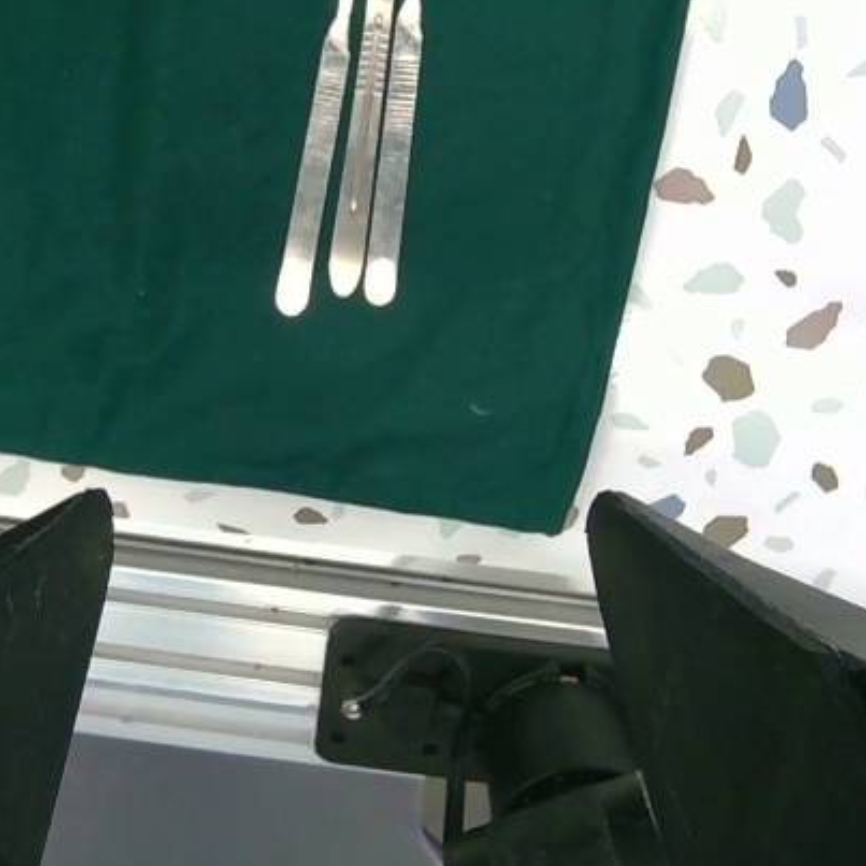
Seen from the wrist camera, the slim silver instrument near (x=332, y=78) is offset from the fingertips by 0.7 cm to the left.
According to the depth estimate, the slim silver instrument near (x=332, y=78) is 28.4 cm from the camera.
